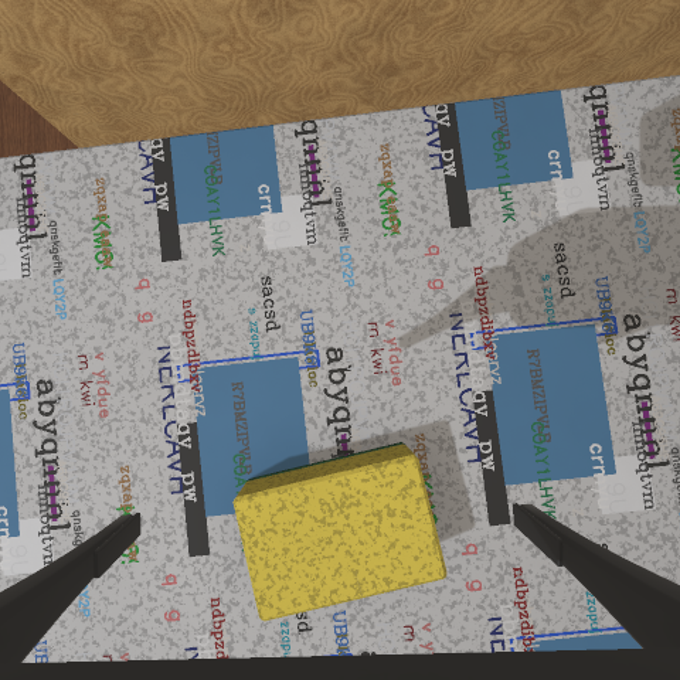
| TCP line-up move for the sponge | 0.3 inches right, 1.9 inches down. |
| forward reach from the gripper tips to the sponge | 4.2 inches. |
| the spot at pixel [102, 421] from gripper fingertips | 8.2 inches. |
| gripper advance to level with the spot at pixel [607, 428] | 5.8 inches. |
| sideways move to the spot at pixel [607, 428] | 6.9 inches right. |
